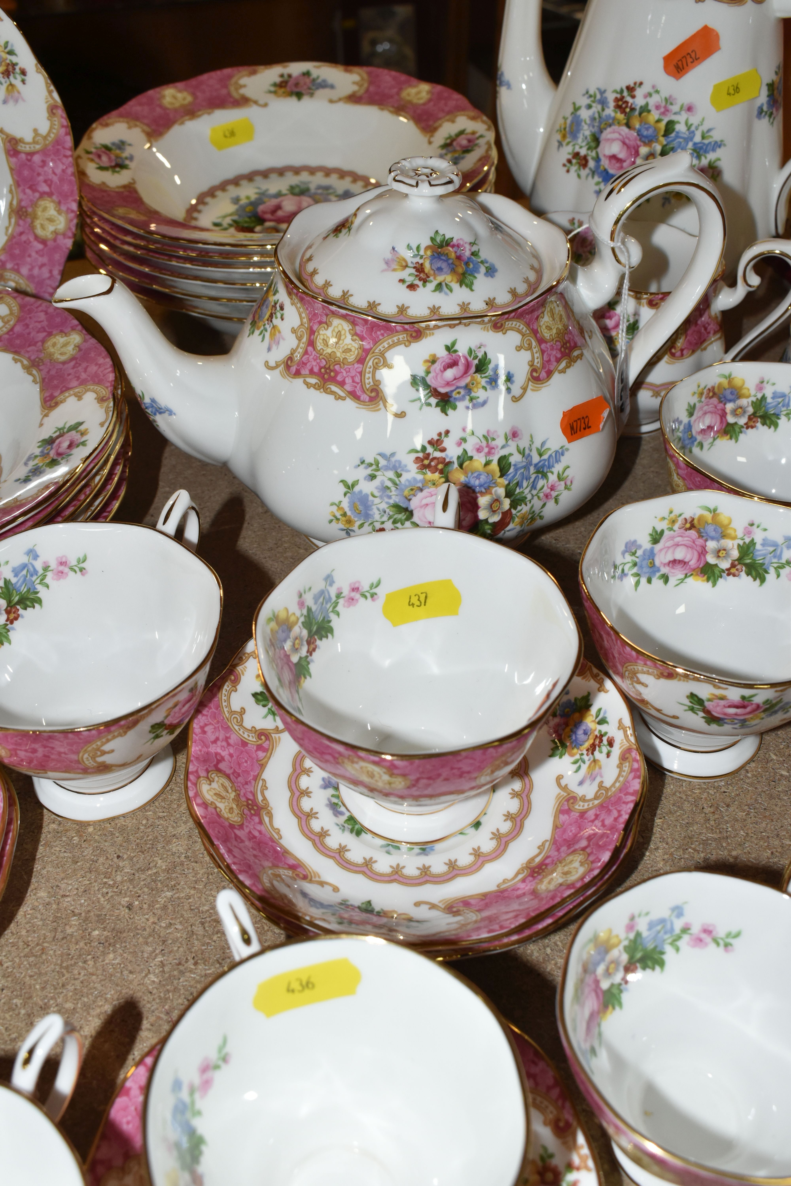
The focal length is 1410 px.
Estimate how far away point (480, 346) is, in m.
0.476
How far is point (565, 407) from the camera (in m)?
0.497
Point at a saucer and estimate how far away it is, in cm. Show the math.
Location: (416, 882)
Edges: (192, 815), (633, 836)
Apparent span = √((633 − 192)² + (836 − 815)²) = 441 px
Physical span ≈ 14.0 cm
Depth = focal length × physical span ÷ apparent span = 1410 × 14.0 ÷ 441 = 44.8 cm
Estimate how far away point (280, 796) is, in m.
0.460
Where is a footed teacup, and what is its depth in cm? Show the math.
Location: (415, 670)
Edges: (266, 687), (579, 653)
Apparent span = √((579 − 266)² + (687 − 653)²) = 315 px
Physical span ≈ 10.6 cm
Depth = focal length × physical span ÷ apparent span = 1410 × 10.6 ÷ 315 = 47.4 cm
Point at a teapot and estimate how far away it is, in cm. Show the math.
Location: (419, 357)
Edges: (148, 414), (703, 291)
Apparent span = √((703 − 148)² + (414 − 291)²) = 568 px
Physical span ≈ 19.9 cm
Depth = focal length × physical span ÷ apparent span = 1410 × 19.9 ÷ 568 = 49.4 cm
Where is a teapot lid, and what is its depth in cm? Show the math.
Location: (420, 251)
Edges: (304, 249), (538, 256)
Apparent span = √((538 − 304)² + (256 − 249)²) = 234 px
Physical span ≈ 8.1 cm
Depth = focal length × physical span ÷ apparent span = 1410 × 8.1 ÷ 234 = 48.8 cm
